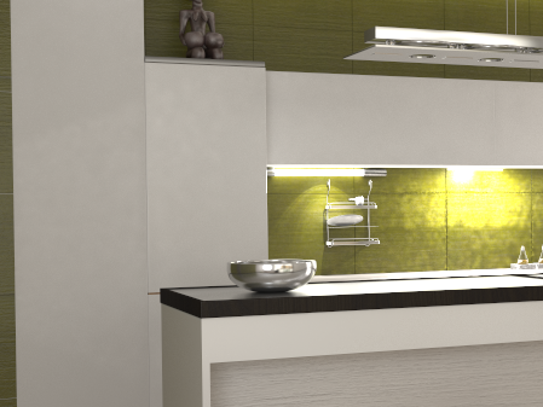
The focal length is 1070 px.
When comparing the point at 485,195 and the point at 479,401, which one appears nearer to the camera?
the point at 479,401

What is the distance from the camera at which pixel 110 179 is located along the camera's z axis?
15.3 feet

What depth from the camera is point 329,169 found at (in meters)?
5.41

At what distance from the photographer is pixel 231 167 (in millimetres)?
4814

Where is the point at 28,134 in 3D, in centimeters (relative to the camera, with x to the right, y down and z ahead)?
(-99, -28, 457)

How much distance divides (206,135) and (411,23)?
4.72ft

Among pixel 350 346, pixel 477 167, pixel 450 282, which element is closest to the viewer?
pixel 350 346

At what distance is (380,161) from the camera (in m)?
5.16

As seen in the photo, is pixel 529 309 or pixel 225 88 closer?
pixel 529 309

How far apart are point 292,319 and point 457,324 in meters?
0.60

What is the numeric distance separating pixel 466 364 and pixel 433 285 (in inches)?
12.3

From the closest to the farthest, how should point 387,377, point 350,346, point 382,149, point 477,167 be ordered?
point 350,346
point 387,377
point 382,149
point 477,167

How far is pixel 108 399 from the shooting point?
4650mm

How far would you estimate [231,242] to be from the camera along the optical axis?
189 inches

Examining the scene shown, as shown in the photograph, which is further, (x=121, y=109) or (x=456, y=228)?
(x=456, y=228)

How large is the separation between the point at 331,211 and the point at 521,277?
137 centimetres

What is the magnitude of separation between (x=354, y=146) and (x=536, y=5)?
1.49 meters

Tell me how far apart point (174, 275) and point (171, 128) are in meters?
0.64

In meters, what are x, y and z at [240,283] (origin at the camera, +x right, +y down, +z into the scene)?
(-0.11, 0.27, 3.72)

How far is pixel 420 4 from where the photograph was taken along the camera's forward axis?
18.3 ft

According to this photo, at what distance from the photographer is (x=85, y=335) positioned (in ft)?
15.2

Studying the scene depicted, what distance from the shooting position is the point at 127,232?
184 inches

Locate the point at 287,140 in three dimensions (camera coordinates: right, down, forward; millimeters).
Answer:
(76, -293, 5030)
